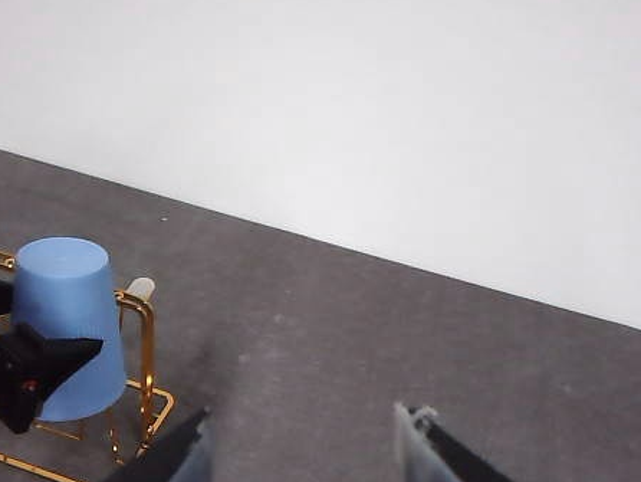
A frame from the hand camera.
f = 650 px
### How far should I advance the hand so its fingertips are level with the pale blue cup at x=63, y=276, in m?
Approximately 0.264 m.

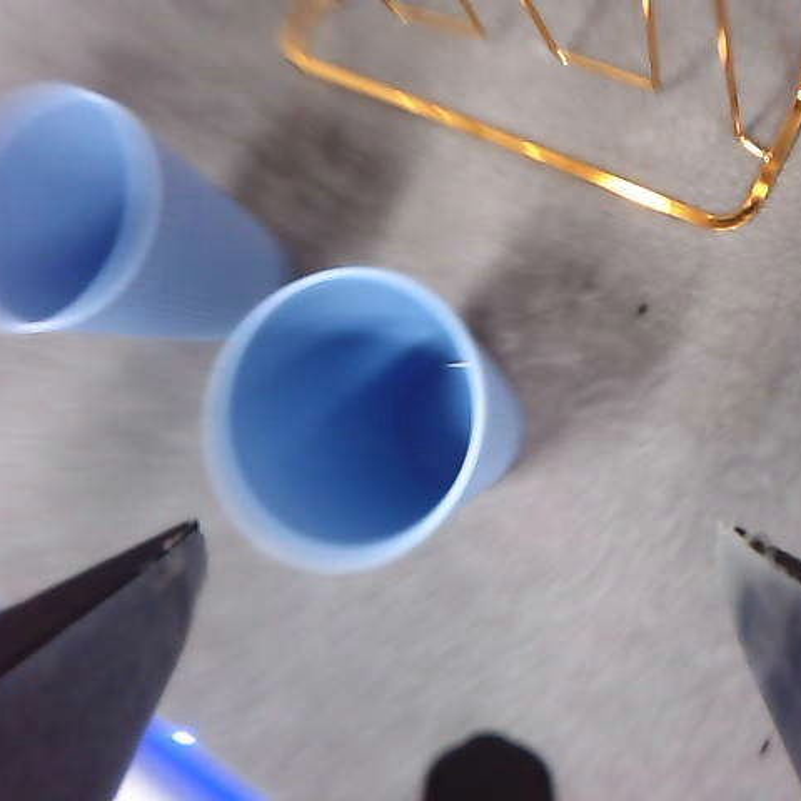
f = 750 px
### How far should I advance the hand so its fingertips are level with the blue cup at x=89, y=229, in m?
Approximately 0.208 m.

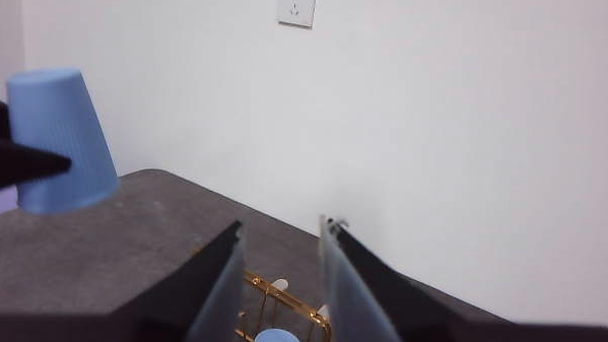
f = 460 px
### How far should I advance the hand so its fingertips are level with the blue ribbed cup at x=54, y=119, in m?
Approximately 0.195 m.

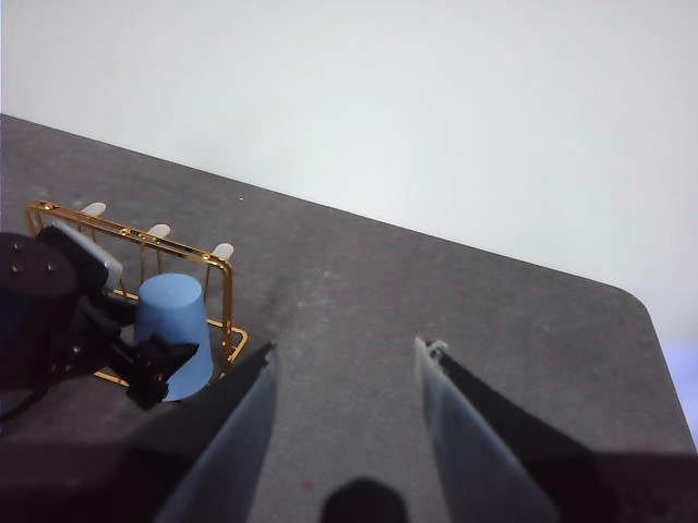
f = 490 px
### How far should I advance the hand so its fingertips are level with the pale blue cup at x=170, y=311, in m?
Approximately 0.306 m.

